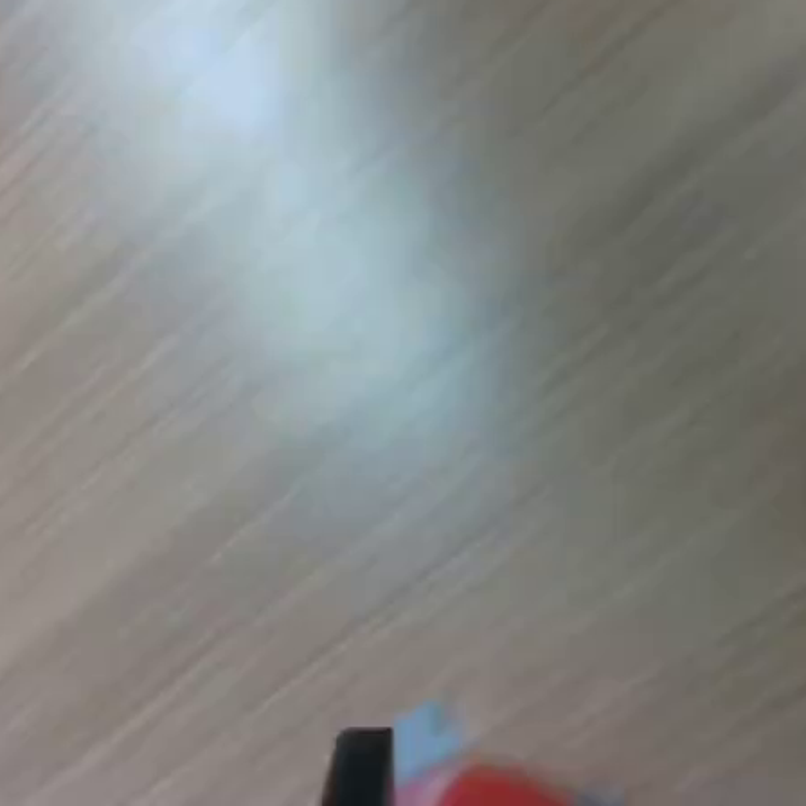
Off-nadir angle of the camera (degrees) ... 16
